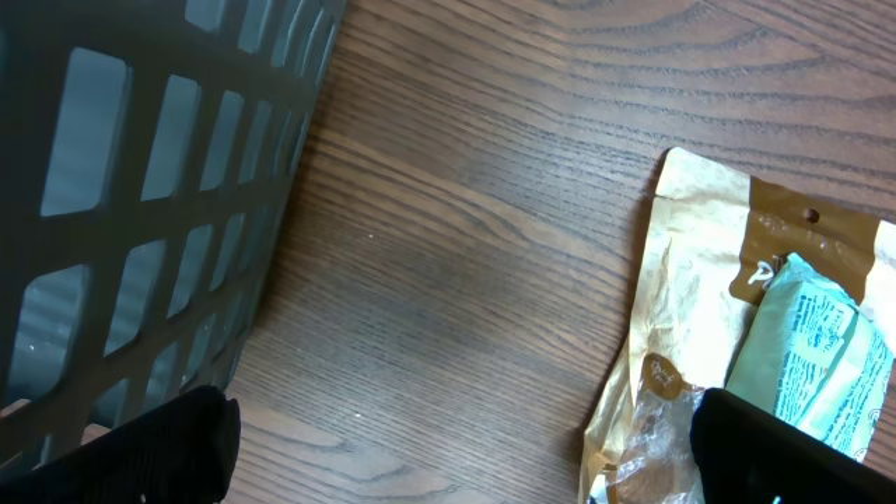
The alignment correction needed for the grey basket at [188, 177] in the tool frame is 7.2cm left and 3.6cm up.
Distance from the claw tips to the tan snack bag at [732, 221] is estimated at 18.7cm.
The teal packet is positioned to the gripper's right.
